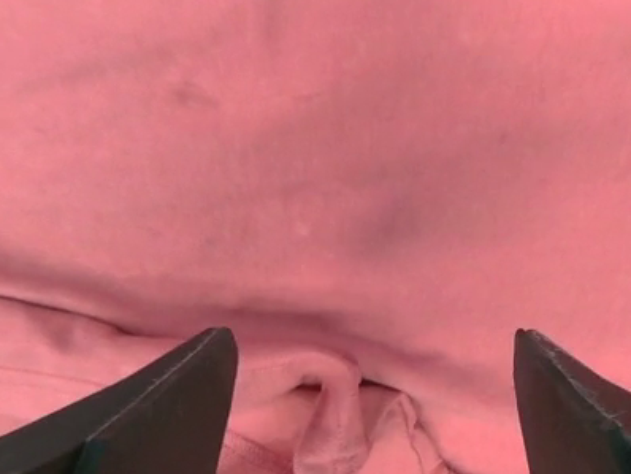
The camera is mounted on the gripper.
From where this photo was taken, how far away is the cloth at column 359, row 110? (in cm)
18.8 centimeters

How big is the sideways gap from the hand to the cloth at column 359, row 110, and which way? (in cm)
left 0.6 centimeters

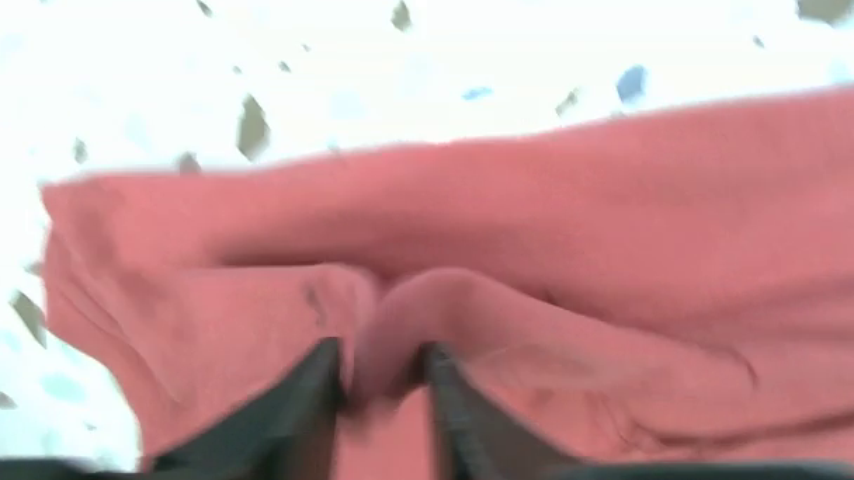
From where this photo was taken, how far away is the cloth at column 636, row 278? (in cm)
20.8 centimeters

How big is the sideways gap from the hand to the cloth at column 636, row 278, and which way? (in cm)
right 9.4 centimeters

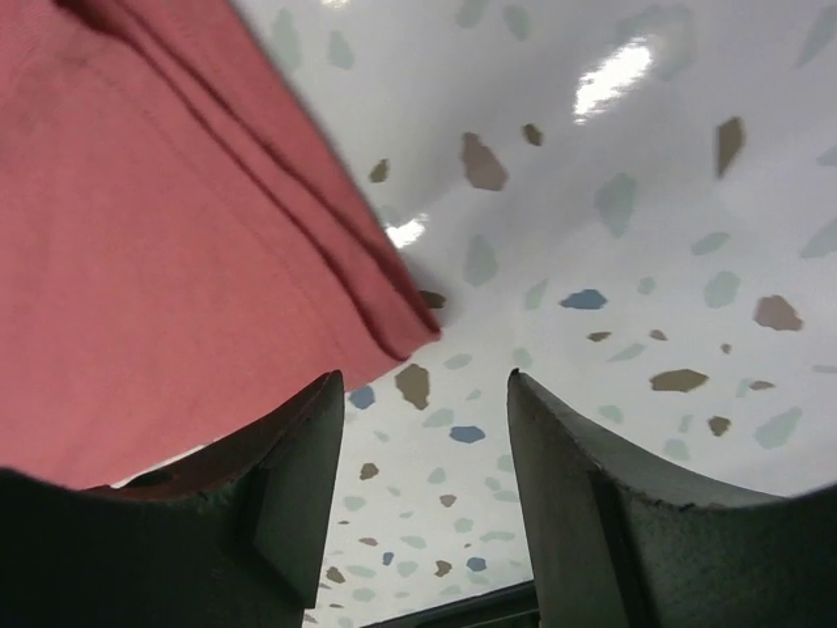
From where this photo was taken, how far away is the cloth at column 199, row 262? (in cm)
19.5 centimeters

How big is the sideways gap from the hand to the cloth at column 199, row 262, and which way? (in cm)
left 8.6 centimeters

